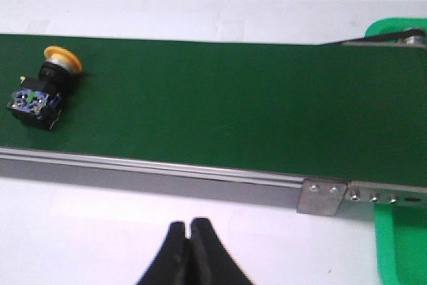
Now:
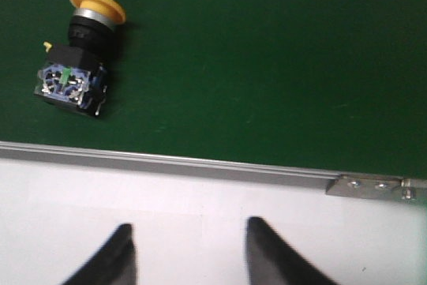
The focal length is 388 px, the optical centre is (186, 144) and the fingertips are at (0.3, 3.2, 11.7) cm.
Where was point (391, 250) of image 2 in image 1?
[350, 256]
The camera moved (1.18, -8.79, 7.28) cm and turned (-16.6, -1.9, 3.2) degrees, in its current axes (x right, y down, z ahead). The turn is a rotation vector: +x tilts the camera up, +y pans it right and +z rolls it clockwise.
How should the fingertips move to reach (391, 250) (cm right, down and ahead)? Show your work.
Same point in image 1: (350, 256)
Lens distortion: small
With the camera's turn undone = (350, 256) rotated by (16.6, 1.9, -3.2) degrees = (362, 132)
Disparity in y = 132 - 250 = -118 px
Pixels from centre = 132 - 144 = -12 px
Depth = (focal length * move down - pixels from centre * move ahead) / disparity = (388 * (-8.79) - (-12) * 7.28) / (-118) = (-3410.52 - (-87.36)) / (-118) = -3323.16 / (-118) = 28.2 cm
Right of the camera ≈ 14.7 cm
Down from the camera ≈ 7.6 cm
Offset = (right, down, depth) - fingertips = (14.7, 7.6, 28.2) - (0.3, 3.2, 11.7) = (14.4, 4.4, 16.5) cm
Would the fingertips close on that exact spot? no
